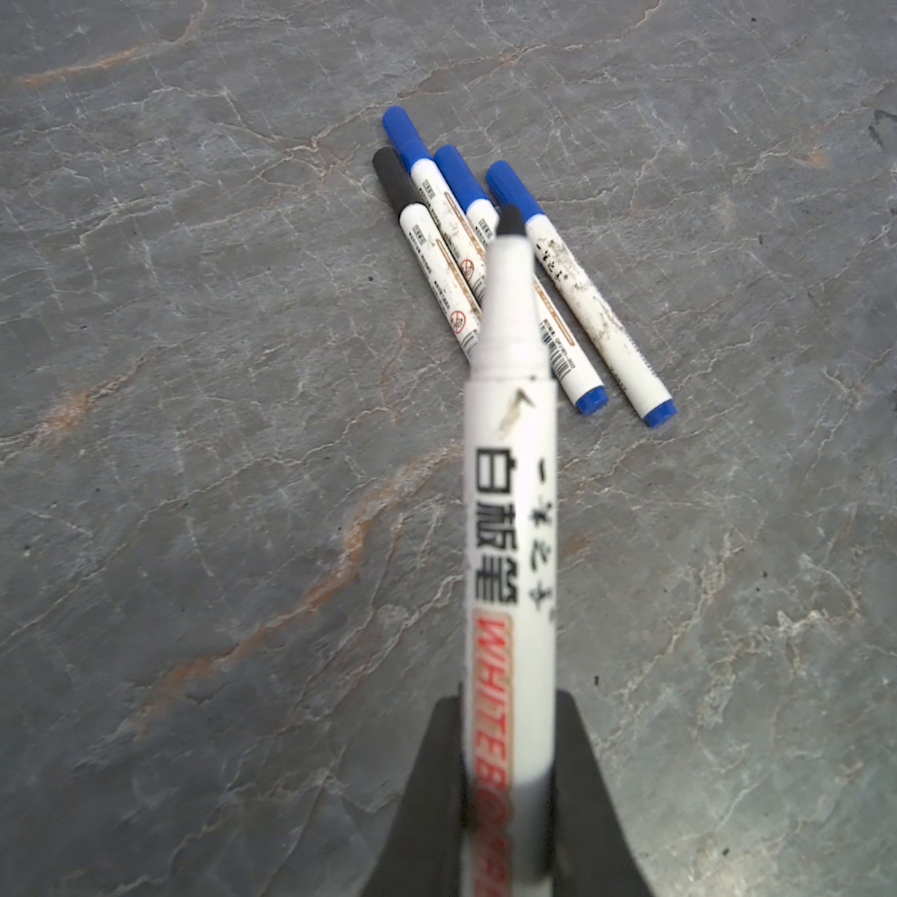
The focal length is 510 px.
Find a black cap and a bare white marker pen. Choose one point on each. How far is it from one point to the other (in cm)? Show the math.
Black cap: at (401, 191), depth ≈ 22.5 cm
Bare white marker pen: at (510, 394), depth ≈ 6.6 cm
Difference across the image ≈ 10.7 cm
Depth difference = 22.5 - 6.6 = 15.9 cm
Straight-line distance = √(difference across the image² + depth difference²) = √(10.7² + 15.9²) = 19.2 cm
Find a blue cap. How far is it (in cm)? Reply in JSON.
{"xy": [505, 185], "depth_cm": 23.6}
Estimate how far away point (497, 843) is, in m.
0.07
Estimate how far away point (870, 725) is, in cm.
18.0
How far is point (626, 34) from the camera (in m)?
0.31
